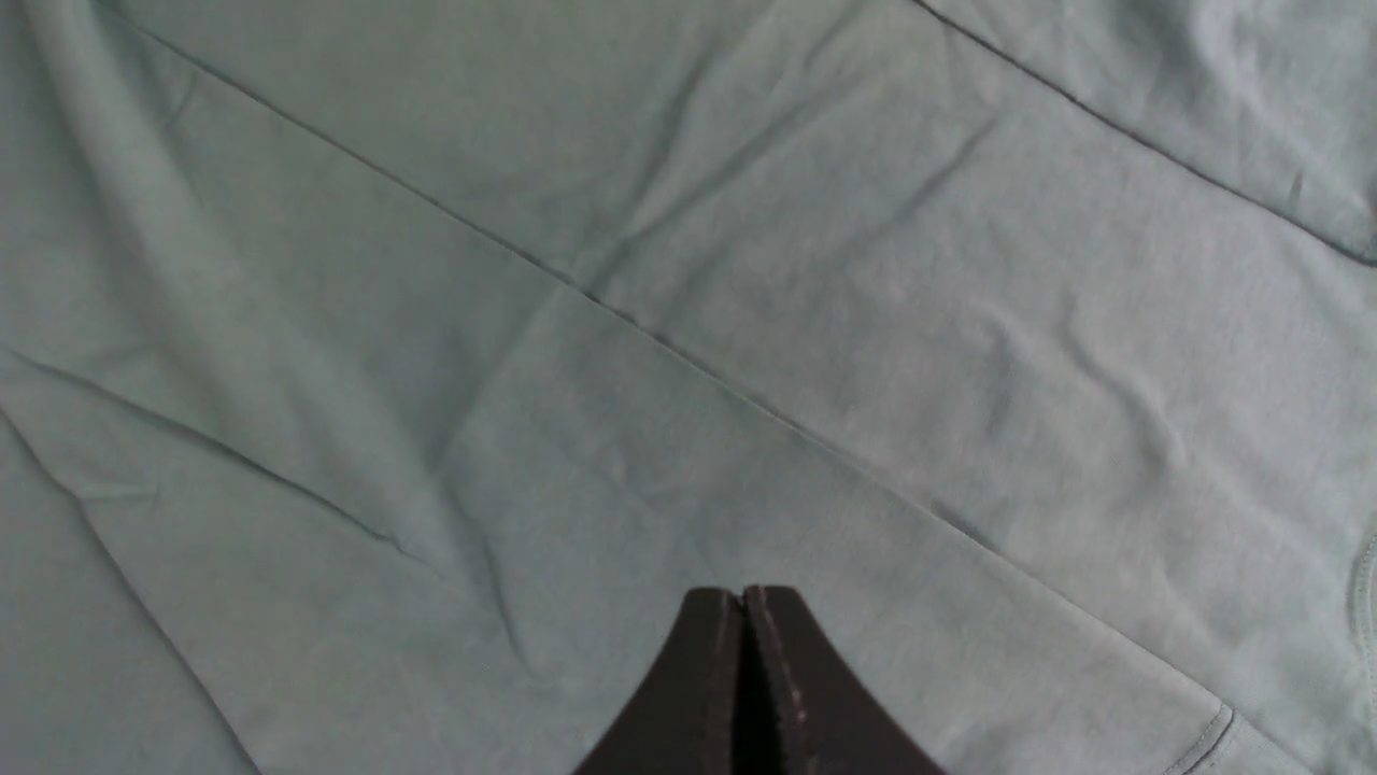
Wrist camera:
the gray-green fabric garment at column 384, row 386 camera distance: 12.6 inches
